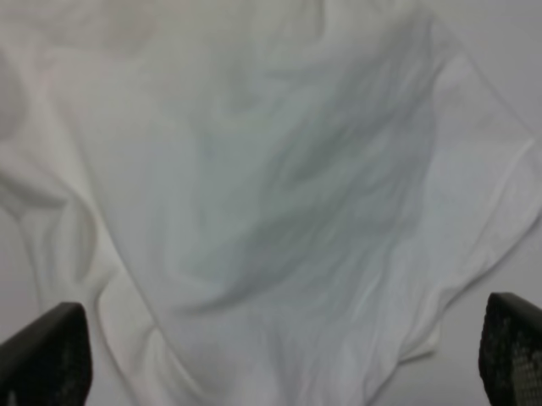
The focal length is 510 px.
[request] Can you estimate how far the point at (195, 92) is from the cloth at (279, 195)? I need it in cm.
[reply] I'd say 5.9 cm.
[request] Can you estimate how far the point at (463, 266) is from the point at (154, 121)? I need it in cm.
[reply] I'd say 17.5 cm.
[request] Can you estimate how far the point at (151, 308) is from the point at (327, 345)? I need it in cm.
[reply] I'd say 8.5 cm.
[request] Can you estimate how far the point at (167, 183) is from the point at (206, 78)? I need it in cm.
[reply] I'd say 4.9 cm.
